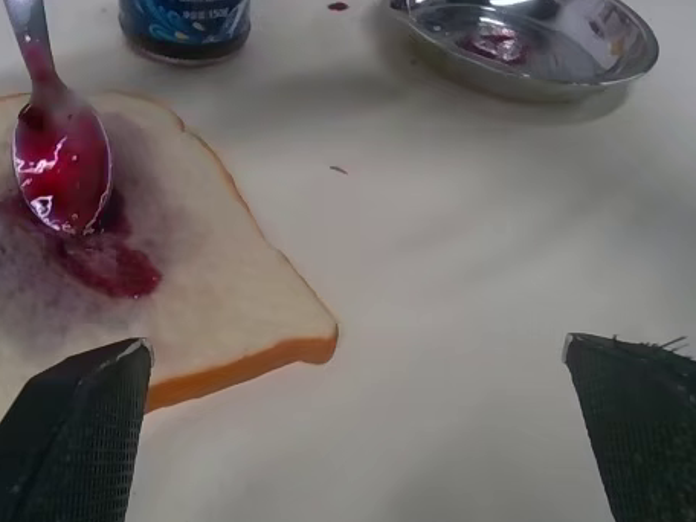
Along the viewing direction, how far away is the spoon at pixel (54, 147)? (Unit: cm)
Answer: I'd say 16.2 cm.
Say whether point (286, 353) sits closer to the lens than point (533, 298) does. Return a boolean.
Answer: True
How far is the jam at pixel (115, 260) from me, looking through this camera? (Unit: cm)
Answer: It's roughly 17.1 cm from the lens.
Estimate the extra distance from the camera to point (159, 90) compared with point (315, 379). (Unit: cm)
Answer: 8.4 cm behind.
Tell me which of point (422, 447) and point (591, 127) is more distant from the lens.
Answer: Point (591, 127), I'd say.
